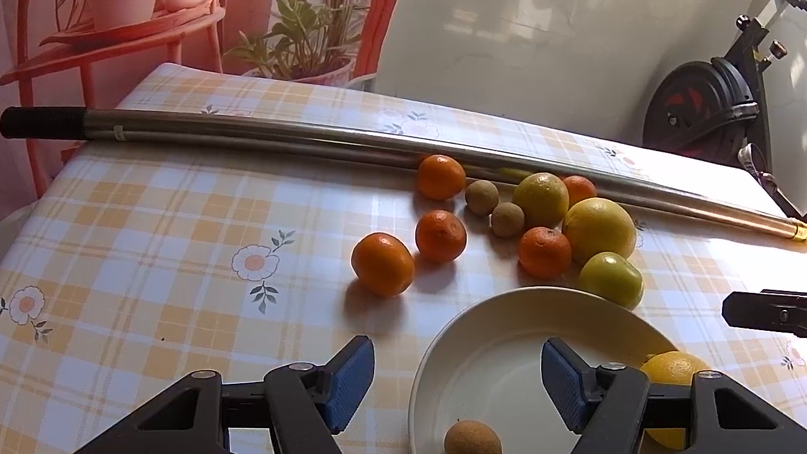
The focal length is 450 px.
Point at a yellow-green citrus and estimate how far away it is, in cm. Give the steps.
Location: (540, 198)
Endpoints: (523, 212), (567, 188)
Span in pixels = √((567 − 523)² + (212 − 188)²) = 50 px
True span ≈ 4.1 cm
Depth = focal length × true span ÷ span in pixels = 450 × 4.1 ÷ 50 = 36.9 cm
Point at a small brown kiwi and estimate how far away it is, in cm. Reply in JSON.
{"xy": [471, 444], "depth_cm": 18.9}
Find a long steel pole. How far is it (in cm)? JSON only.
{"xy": [345, 138], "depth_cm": 34.9}
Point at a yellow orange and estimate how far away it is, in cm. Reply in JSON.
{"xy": [672, 368], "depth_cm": 22.5}
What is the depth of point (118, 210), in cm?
25.5
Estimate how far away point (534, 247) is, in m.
0.310
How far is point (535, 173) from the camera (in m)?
0.355
